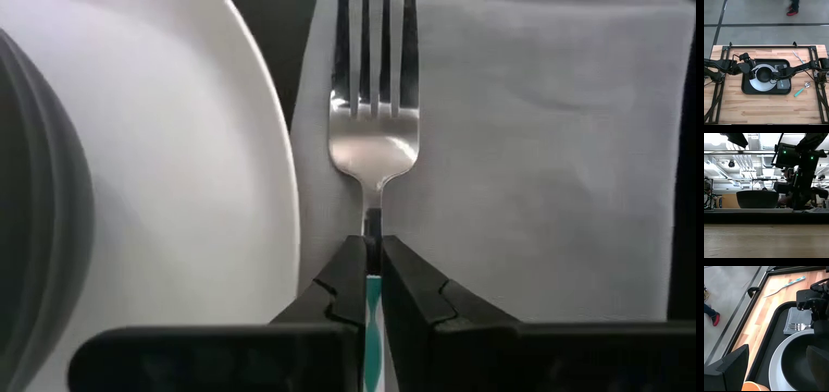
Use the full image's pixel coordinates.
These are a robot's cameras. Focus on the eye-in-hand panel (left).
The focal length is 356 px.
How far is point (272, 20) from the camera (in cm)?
12.5
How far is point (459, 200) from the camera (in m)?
0.113
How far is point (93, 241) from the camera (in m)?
0.123
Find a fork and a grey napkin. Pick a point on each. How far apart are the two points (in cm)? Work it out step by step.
Fork: pixel (373, 103), depth ≈ 11.6 cm
Grey napkin: pixel (544, 163), depth ≈ 11.5 cm
Difference in the image plane ≈ 5.9 cm
Depth difference = 11.6 - 11.5 = 0.1 cm
Distance = sqrt(difference in the image plane^2 + depth difference^2) = sqrt(5.9^2 + 0.1^2) = 5.9 cm
